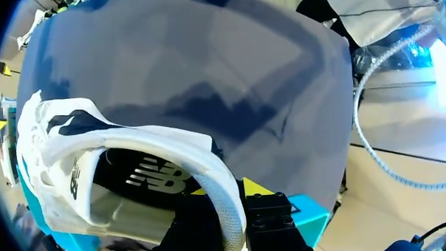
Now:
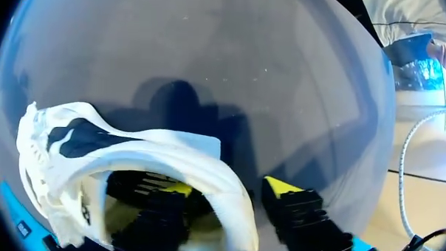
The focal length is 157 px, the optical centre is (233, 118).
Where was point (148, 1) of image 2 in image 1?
[132, 40]
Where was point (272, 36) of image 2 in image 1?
[191, 46]
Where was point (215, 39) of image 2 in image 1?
[162, 55]
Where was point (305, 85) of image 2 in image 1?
[211, 67]
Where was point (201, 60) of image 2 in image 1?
[156, 65]
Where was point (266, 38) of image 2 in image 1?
[186, 48]
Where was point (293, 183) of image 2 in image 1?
[208, 123]
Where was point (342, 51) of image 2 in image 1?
[253, 39]
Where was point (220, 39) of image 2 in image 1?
[164, 54]
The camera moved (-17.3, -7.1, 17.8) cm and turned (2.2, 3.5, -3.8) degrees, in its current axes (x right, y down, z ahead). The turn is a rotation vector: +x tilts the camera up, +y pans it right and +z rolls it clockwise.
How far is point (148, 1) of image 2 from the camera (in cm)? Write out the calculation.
Match in image 1: (132, 40)
Lens distortion: too large to triangulate
Estimated depth ≈ 13.6 cm
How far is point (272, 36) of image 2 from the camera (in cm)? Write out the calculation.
Match in image 1: (191, 46)
Lens distortion: too large to triangulate
Estimated depth ≈ 18.6 cm
